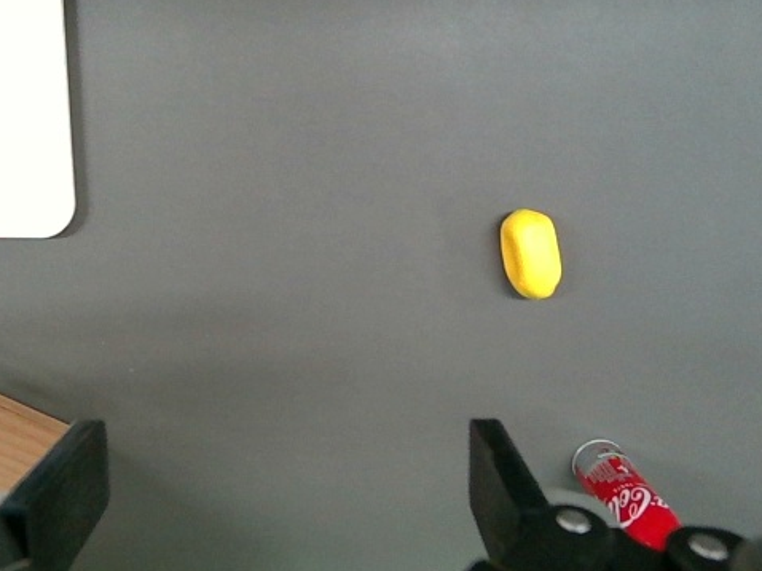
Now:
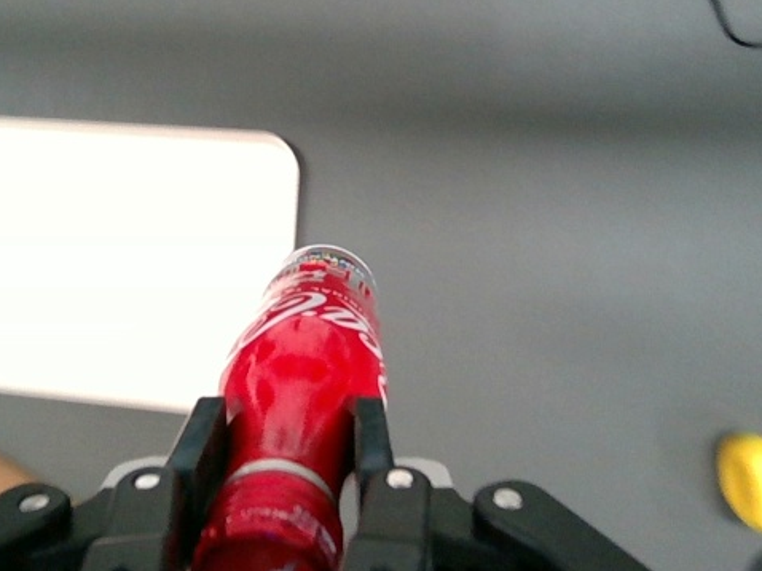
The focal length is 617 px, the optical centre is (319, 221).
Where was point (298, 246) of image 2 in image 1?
[73, 61]
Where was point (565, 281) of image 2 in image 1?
[341, 76]
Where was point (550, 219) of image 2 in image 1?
[321, 13]
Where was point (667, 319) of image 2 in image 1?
[442, 106]
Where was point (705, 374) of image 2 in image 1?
[482, 157]
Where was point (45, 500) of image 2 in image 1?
on the gripper
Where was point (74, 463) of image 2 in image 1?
out of view
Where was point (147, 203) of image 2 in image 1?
out of view
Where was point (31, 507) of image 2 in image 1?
on the gripper
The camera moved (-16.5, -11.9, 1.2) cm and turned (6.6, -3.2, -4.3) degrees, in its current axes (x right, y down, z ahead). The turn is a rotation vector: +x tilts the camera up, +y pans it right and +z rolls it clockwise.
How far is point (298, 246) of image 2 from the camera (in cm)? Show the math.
Match in image 1: (73, 61)
Lens distortion: small
Corrected for the turn = (73, 61) rotated by (-6.6, 3.2, 4.3) degrees = (127, 121)
Parallax in x = 127 - 298 = -171 px
Pixels from centre = 127 - 319 = -192 px
Depth = (focal length * move right - pixels from centre * move ahead) / parallax = (617 * (-16.5) - (-192) * 1.2) / (-171) = (-10180.5 - (-230.4)) / (-171) = -9950.1 / (-171) = 58.2 cm
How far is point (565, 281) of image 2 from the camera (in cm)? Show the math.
Match in image 1: (341, 76)
Lens distortion: small
Corrected for the turn = (341, 76) rotated by (-6.6, 3.2, 4.3) degrees = (383, 152)
Parallax in x = 383 - 565 = -182 px
Pixels from centre = 383 - 319 = 64 px
Depth = (focal length * move right - pixels from centre * move ahead) / parallax = (617 * (-16.5) - 64 * 1.2) / (-182) = (-10180.5 - 76.8) / (-182) = -10257.3 / (-182) = 56.4 cm
